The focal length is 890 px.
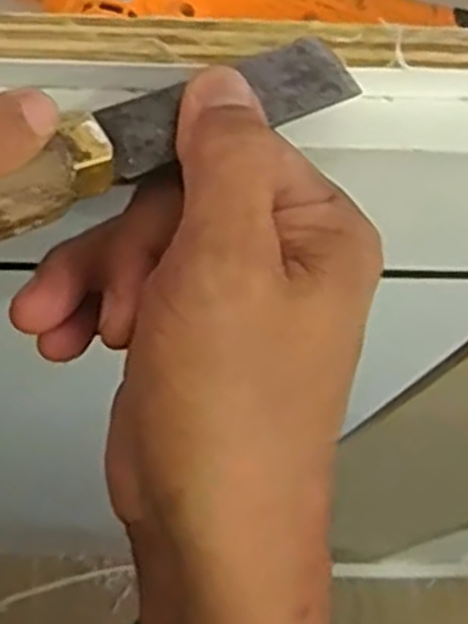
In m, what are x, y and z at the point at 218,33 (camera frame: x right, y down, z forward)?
(-0.004, -0.091, 0.284)

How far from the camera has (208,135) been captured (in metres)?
0.23

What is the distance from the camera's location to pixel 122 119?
0.811 ft

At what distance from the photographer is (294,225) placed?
24.2 centimetres

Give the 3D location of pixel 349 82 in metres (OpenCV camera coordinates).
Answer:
(0.037, -0.073, 0.283)

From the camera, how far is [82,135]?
9.04 inches

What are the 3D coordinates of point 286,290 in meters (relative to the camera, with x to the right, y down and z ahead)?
(0.013, -0.006, 0.228)

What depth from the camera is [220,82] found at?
9.90 inches

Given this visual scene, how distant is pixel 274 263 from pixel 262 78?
74 millimetres

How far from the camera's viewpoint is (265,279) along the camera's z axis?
0.23m

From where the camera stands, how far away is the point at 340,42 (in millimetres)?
291

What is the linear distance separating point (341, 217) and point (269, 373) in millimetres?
50

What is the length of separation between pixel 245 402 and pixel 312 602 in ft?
0.18

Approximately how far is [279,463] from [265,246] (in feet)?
0.17

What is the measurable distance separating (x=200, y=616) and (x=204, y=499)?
0.03 m

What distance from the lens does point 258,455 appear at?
224 mm

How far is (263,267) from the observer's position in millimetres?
226

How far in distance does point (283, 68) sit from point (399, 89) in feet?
0.15
